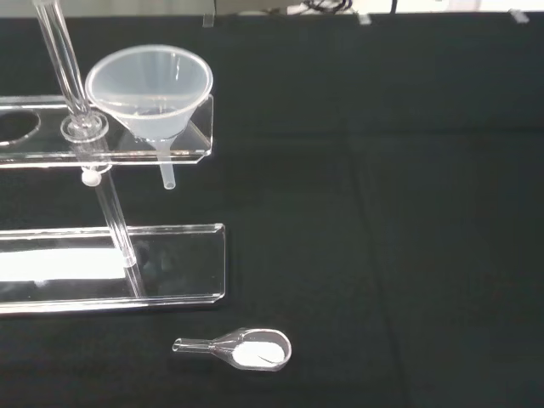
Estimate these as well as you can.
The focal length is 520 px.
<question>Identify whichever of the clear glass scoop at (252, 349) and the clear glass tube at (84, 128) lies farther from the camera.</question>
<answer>The clear glass scoop</answer>
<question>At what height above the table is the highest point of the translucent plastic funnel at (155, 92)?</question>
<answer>9.0 inches</answer>
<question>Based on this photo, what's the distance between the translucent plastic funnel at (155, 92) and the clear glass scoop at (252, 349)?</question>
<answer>9.4 inches</answer>
